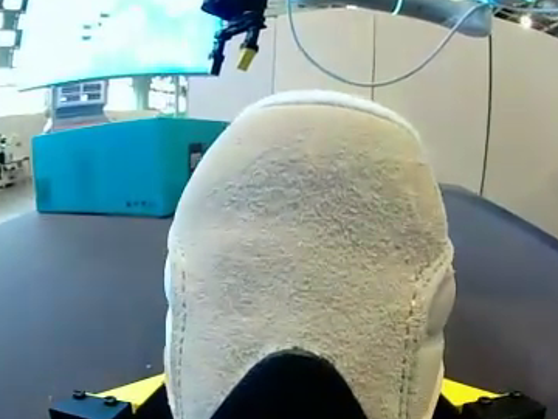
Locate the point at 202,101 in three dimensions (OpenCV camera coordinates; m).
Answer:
(-0.670, -0.950, 2.711)

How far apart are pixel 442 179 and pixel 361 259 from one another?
2257mm

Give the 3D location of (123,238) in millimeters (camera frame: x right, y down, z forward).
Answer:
(-184, 29, 356)

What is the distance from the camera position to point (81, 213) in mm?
472

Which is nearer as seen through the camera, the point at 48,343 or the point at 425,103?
the point at 48,343

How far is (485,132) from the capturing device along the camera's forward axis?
184.2 cm

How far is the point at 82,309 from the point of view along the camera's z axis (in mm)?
200

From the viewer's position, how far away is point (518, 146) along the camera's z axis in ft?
5.816

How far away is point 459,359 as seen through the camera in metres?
0.156

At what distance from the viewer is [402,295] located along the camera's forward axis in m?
0.060

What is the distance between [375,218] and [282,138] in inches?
0.97

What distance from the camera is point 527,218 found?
6.051 feet

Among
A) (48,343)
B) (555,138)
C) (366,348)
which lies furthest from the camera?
(555,138)

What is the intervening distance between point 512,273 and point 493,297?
0.080 metres

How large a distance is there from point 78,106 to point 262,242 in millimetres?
3522

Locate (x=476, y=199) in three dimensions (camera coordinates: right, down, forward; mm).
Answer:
(508, -41, 741)

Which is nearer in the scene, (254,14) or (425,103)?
(254,14)

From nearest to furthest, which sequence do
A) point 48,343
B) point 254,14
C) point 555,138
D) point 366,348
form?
point 366,348 < point 48,343 < point 254,14 < point 555,138

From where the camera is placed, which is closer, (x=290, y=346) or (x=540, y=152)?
(x=290, y=346)

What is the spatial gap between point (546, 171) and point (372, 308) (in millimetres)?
2500

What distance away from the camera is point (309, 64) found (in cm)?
231.5

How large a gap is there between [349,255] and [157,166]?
41.6cm

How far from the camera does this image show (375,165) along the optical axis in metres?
0.064
